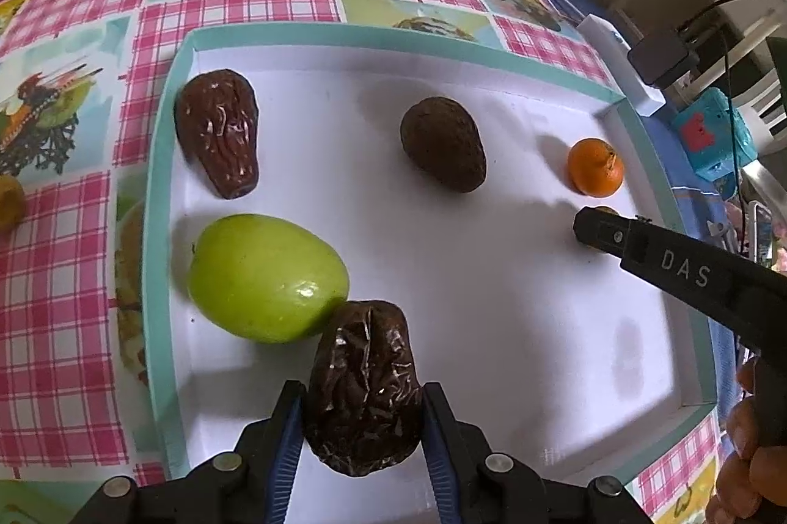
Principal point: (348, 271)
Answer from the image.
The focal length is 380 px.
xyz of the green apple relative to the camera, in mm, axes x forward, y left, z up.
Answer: (104, 26, 4)
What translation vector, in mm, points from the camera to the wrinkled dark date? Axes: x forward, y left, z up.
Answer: (102, -2, -27)
